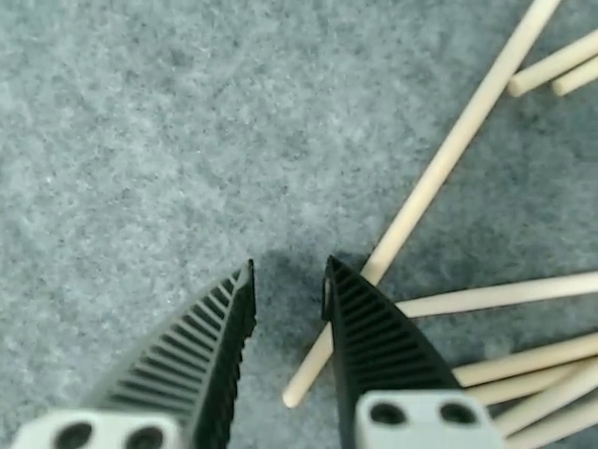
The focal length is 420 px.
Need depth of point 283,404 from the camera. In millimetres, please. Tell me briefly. About 133 millimetres.
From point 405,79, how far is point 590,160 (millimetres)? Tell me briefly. Straight line: 57 millimetres.
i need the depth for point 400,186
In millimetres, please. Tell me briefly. 122 millimetres or so.
